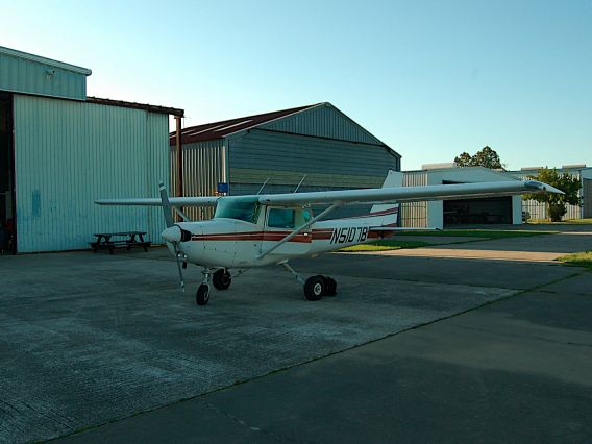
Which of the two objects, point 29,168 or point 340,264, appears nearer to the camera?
point 340,264

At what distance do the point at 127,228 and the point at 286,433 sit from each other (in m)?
20.4

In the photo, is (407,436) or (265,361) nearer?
(407,436)

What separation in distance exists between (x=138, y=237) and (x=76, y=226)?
116 inches

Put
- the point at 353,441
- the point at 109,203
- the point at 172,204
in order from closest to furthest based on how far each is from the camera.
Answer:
the point at 353,441 < the point at 172,204 < the point at 109,203

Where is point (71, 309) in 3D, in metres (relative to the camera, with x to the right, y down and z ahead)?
(-4.04, 1.57, 8.80)

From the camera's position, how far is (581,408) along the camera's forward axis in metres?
4.25

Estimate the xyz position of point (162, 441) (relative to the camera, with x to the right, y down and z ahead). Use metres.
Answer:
(-0.99, 1.63, 3.64)

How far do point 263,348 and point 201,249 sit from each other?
3020 millimetres

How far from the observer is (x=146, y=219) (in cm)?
2317

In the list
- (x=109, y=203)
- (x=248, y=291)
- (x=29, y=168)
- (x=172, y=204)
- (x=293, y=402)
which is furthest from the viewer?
(x=29, y=168)

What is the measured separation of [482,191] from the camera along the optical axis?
8.77 m

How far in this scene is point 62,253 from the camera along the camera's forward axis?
65.7ft

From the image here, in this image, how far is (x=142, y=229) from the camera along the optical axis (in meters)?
23.1

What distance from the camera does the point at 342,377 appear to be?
5.04 metres

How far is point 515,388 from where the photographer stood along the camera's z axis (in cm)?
475

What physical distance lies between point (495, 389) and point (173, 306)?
596 centimetres

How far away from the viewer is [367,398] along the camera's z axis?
176 inches

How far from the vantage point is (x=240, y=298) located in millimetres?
9842

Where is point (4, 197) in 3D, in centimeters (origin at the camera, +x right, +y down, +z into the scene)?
(-1431, -120, 2394)

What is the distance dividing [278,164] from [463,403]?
2316 centimetres

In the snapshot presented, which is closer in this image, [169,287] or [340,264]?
[169,287]

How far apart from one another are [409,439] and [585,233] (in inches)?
1320
